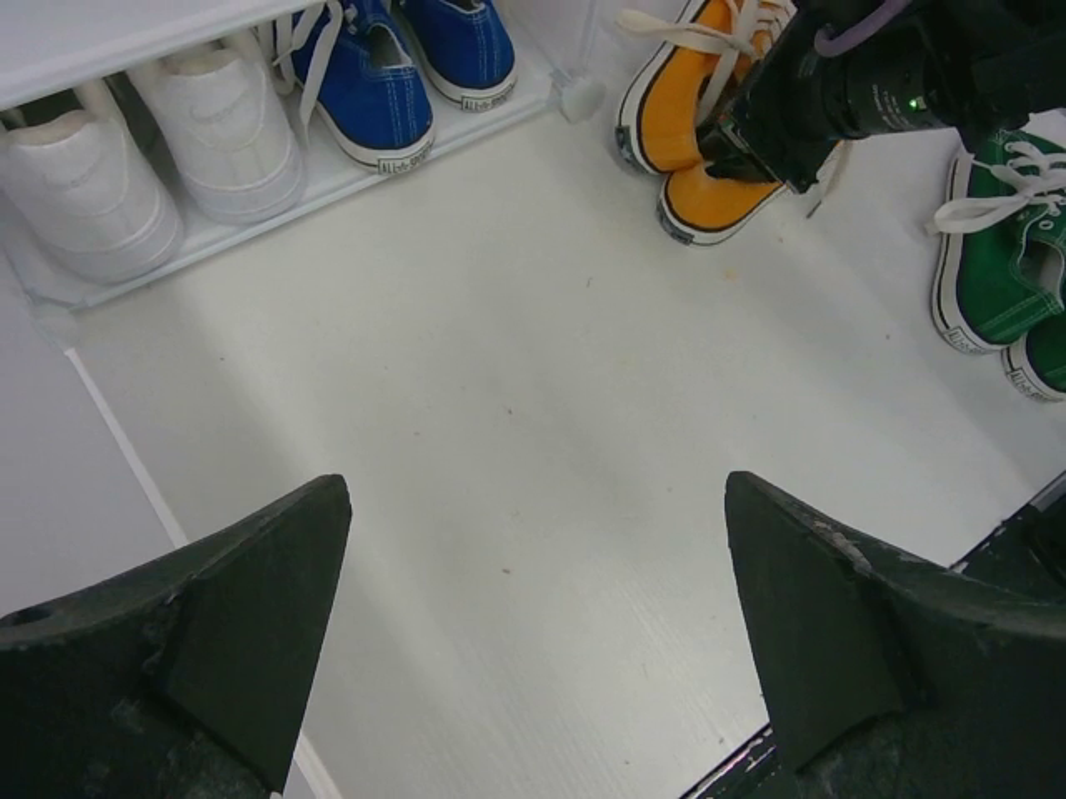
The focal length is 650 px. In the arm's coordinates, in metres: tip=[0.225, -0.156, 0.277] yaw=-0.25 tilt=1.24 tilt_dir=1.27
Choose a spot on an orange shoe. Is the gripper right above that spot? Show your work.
Orange shoe: at (663, 104)
Spot straight below the gripper: (474, 579)
Gap right in the picture ~ 0.119 m
Gap up in the picture ~ 0.316 m
Picture right, in the arm's axes = (cos(yaw), sin(yaw)) = (cos(-0.25), sin(-0.25)) = (0.969, -0.247)
Picture up, in the arm's axes = (-sin(yaw), cos(yaw)) = (0.247, 0.969)
Move = gap right * picture right + gap up * picture up = 0.119 * (0.969, -0.247) + 0.316 * (0.247, 0.969) = (0.193, 0.277) m
New position = tip + move = (0.225, -0.156) + (0.193, 0.277) = (0.418, 0.121) m
Length of the move = sqrt(0.193**2 + 0.277**2) = 0.338 m
Lined up (within 0.02 m)? 0.338 >= 0.02, so no
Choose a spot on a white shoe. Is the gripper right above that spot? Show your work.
White shoe: at (212, 100)
Spot straight below the gripper: (474, 579)
Gap right in the picture ~ -0.154 m
Gap up in the picture ~ 0.237 m
Picture right, in the arm's axes = (cos(yaw), sin(yaw)) = (cos(-0.25), sin(-0.25)) = (0.969, -0.247)
Picture up, in the arm's axes = (-sin(yaw), cos(yaw)) = (0.247, 0.969)
Move = gap right * picture right + gap up * picture up = -0.154 * (0.969, -0.247) + 0.237 * (0.247, 0.969) = (-0.091, 0.268) m
New position = tip + move = (0.225, -0.156) + (-0.091, 0.268) = (0.134, 0.112) m
Length of the move = sqrt((-0.091)**2 + 0.268**2) = 0.283 m
Lined up (within 0.02 m)? 0.283 >= 0.02, so no
